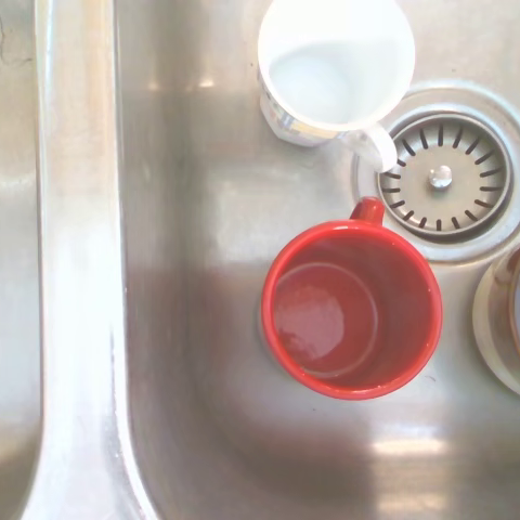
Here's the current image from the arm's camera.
1. If the red mug were pushed a little toward the left edge of the frame, would it get farther from the centre?
no
2. Suppose a robot must pull the red mug, not push it, so it ends up further off-centre in the image. Which side of the red mug should the gripper hold, right or left?
right
3. In standard image coordinates, where y grows downward, which of the red mug or the white cup has the smaller y value?
the white cup
